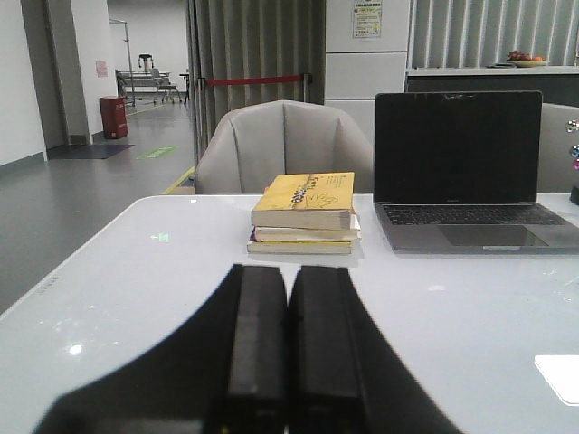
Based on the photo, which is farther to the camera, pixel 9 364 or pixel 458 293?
pixel 458 293

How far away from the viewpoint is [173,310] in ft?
1.662

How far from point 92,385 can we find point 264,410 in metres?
0.026

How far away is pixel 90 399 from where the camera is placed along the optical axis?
0.062 meters

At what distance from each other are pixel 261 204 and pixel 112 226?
27.9cm

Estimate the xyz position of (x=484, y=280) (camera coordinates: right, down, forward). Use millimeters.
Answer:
(244, 105, 561)

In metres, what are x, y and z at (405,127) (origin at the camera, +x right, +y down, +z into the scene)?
(0.212, -0.128, 0.813)

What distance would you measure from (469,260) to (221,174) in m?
0.660

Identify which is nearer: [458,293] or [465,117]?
[458,293]

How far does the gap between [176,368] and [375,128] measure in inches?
30.70

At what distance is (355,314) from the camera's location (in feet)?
0.308

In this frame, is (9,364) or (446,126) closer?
(9,364)

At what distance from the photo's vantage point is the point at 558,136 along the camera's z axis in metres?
1.055

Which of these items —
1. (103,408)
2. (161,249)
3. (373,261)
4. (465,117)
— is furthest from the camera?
(465,117)

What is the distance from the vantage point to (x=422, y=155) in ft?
2.693

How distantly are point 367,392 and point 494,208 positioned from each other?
804mm

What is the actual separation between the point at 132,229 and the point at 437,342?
1.703ft

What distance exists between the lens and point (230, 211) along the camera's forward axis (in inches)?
32.64

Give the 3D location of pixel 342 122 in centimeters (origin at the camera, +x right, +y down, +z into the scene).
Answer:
(13.4, -19.1, 113.9)

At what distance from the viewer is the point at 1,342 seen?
0.455 meters

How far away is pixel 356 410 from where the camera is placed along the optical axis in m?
0.068

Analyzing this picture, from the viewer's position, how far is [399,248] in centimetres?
64.3

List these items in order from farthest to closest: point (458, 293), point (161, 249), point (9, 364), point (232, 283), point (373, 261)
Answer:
point (161, 249) > point (373, 261) > point (458, 293) > point (9, 364) > point (232, 283)
